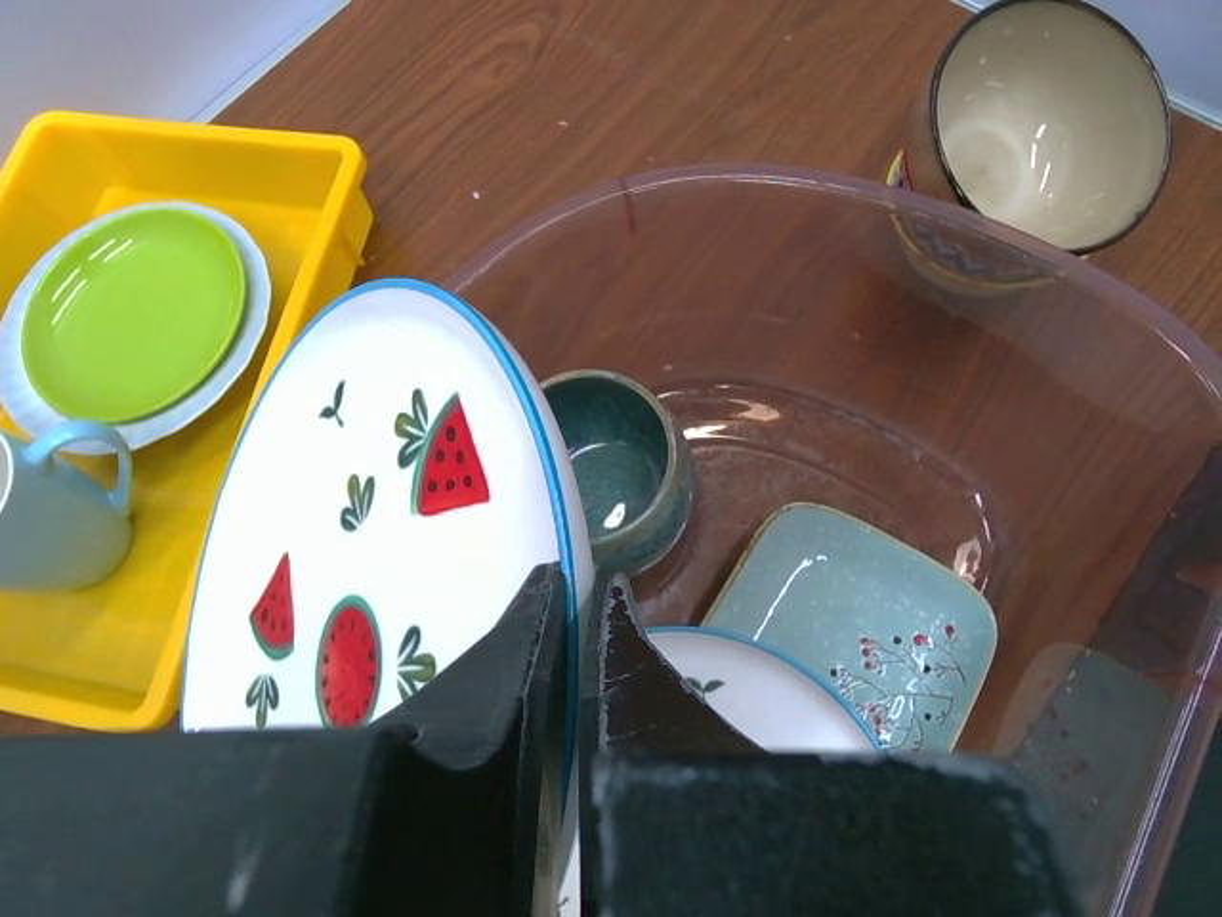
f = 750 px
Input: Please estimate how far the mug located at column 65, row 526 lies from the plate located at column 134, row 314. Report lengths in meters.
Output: 0.151 metres
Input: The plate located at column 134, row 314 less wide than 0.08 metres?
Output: No
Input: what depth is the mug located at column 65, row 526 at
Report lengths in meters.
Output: 0.401 metres
